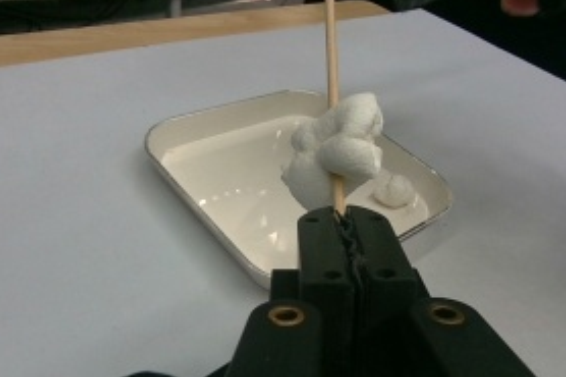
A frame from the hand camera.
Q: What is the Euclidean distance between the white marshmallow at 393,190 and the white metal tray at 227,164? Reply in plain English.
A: About 10.8 cm, straight-line.
